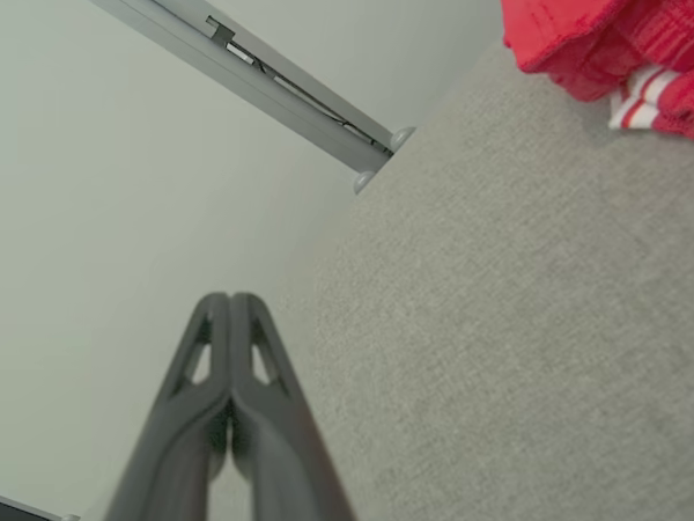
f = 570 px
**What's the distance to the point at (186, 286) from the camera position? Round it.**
80 centimetres

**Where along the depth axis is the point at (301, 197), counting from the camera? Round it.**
75 centimetres

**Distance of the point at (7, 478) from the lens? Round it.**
102 centimetres

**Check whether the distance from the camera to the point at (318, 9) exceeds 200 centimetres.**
no

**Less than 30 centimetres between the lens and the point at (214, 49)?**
no

